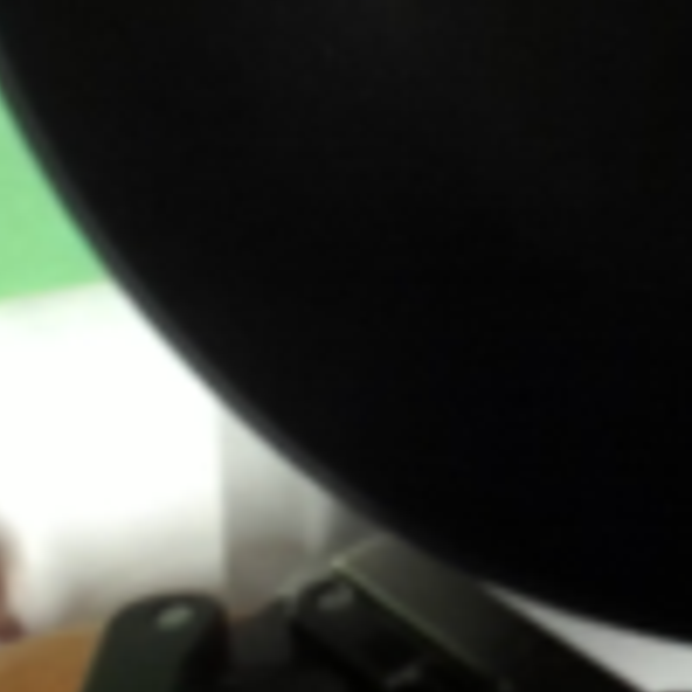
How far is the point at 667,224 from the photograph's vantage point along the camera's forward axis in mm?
126

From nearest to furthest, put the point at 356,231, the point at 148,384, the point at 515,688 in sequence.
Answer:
the point at 515,688 < the point at 356,231 < the point at 148,384

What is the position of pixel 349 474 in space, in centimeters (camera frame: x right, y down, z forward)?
(0.1, 1.3, 8.3)

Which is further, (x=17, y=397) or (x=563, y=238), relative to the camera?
(x=17, y=397)

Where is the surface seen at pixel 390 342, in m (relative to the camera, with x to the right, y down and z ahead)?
(0.006, 0.000, 0.101)

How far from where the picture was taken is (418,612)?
3.62 inches

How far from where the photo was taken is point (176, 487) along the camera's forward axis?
15.6 centimetres

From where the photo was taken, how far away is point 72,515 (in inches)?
6.32

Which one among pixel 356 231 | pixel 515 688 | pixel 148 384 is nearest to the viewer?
pixel 515 688

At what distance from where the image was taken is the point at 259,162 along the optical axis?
0.333 ft

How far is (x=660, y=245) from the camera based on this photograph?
126 mm

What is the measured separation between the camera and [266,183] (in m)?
0.101

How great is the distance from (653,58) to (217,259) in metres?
0.077

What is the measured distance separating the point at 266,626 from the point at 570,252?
6.8 centimetres

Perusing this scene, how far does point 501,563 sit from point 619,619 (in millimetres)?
13

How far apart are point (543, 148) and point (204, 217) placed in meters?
0.059

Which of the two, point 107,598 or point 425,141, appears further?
point 107,598

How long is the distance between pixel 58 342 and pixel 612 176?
0.317 feet

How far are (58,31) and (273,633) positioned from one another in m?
0.069

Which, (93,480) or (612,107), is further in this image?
(93,480)

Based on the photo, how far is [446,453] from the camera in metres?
0.092

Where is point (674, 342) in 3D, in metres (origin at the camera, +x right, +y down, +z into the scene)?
(0.048, -0.001, 0.117)

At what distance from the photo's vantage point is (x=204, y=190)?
94 millimetres
